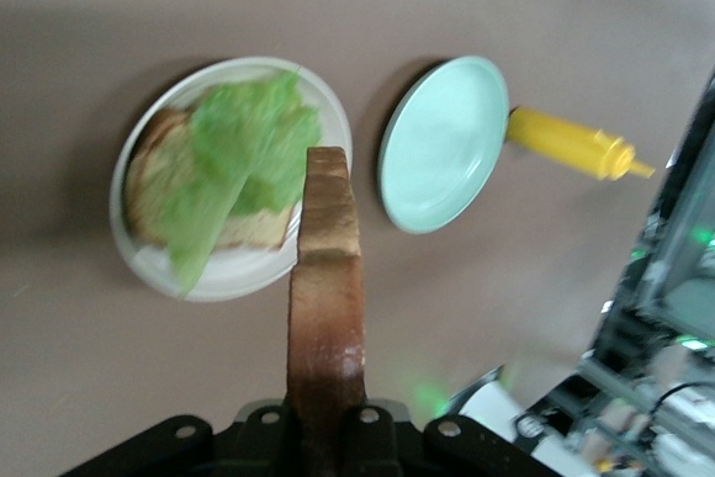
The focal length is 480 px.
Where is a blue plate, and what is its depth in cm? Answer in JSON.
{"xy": [443, 143], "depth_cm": 55.8}
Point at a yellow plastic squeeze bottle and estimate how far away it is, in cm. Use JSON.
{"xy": [598, 153], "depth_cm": 54.6}
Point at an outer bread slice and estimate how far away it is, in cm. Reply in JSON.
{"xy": [327, 297], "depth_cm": 13.1}
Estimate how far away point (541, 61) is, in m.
0.64
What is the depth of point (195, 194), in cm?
32.2
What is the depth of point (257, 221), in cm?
40.7
